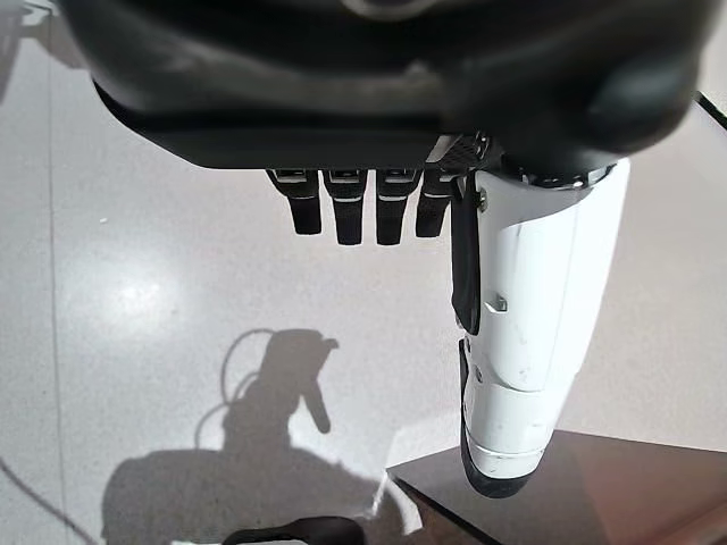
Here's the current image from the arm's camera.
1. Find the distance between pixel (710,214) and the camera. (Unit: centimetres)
Approx. 91.8 centimetres.
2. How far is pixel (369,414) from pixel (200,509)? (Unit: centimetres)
Approx. 24.6 centimetres.
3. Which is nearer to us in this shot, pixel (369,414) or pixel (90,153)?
Pixel (369,414).
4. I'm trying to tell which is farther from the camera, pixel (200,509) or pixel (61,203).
Pixel (61,203).
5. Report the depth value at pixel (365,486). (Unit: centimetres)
Approx. 51.8 centimetres.
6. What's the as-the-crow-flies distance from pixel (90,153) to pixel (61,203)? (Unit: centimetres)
Approx. 10.8 centimetres.
